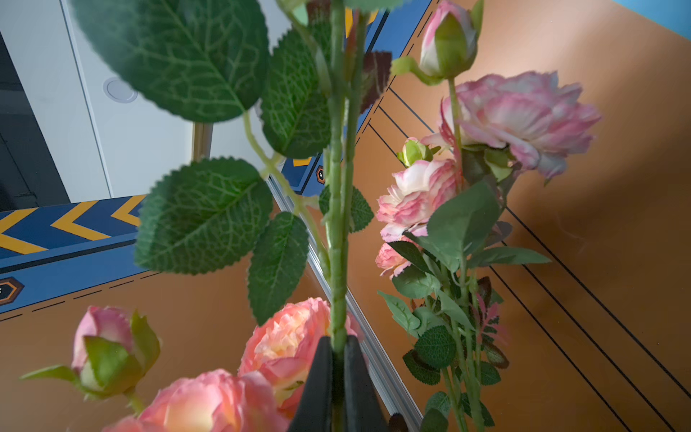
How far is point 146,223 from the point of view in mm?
66

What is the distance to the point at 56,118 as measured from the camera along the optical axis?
1225 mm

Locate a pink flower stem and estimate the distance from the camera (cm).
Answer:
(339, 224), 8.1 cm

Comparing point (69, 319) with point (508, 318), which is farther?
point (69, 319)

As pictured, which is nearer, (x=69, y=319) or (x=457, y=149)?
(x=457, y=149)

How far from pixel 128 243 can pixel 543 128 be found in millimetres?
650

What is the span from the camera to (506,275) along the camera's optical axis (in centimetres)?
35.6

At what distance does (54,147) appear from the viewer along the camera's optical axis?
1282 millimetres

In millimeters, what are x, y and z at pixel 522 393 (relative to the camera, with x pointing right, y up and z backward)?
(279, -256, -364)

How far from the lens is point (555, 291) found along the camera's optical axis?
316 millimetres

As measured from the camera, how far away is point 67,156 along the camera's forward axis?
1342 mm

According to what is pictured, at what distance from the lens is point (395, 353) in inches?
21.31

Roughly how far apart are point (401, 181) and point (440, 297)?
0.278 feet

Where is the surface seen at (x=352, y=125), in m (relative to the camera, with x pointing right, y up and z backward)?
(0.005, 0.025, -0.075)

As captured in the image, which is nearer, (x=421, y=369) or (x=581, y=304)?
(x=421, y=369)

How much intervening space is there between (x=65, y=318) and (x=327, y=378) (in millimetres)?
556

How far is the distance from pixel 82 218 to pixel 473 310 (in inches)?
26.69

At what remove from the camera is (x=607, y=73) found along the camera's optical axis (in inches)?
10.11
